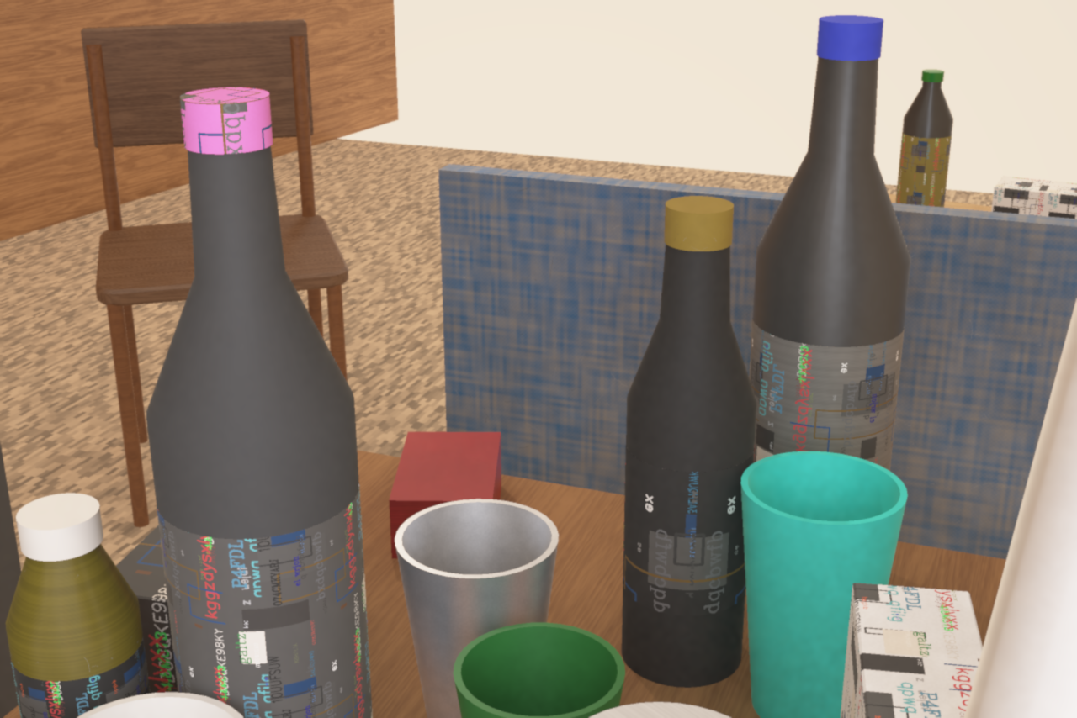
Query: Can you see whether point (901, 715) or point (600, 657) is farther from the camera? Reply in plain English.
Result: Between point (901, 715) and point (600, 657), the greater distance from the camera belongs to point (600, 657).
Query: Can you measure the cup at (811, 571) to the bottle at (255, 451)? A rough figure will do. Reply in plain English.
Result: The estimated distance from the bottle at (255, 451) to the cup at (811, 571) is 10 in.
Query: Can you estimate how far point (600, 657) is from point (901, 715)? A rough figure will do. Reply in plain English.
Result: A string stretched from point (901, 715) to point (600, 657) would measure 7 in.
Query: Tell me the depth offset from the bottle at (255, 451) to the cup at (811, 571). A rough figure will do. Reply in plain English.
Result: Seen from the camera, the cup at (811, 571) lies further off than the bottle at (255, 451) by about 4 in.
